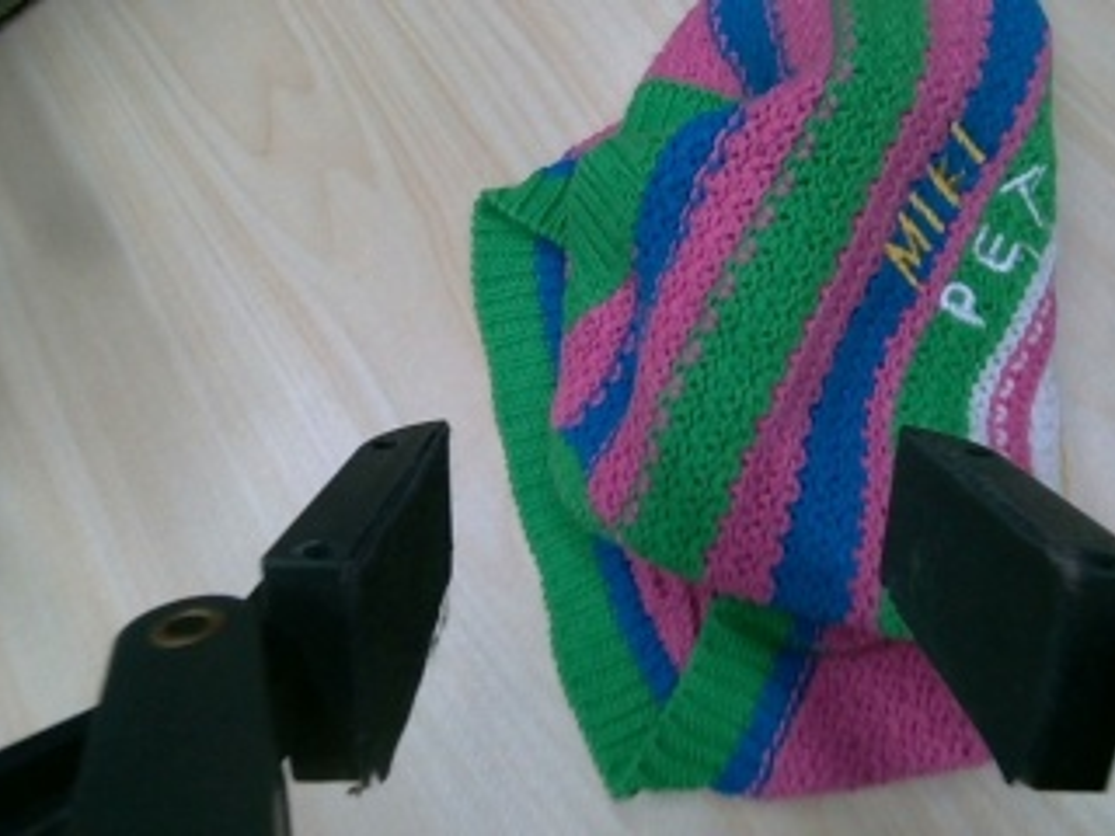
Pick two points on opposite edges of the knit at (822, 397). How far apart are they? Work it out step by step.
Physical span ≈ 12.3 cm
Endpoints: (497, 401), (1055, 395)
Span in pixels = sqrt((1055 - 497)^2 + (401 - 395)^2) = 558 px
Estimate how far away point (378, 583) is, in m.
0.073
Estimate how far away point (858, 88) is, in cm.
14.4
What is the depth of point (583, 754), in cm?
16.7
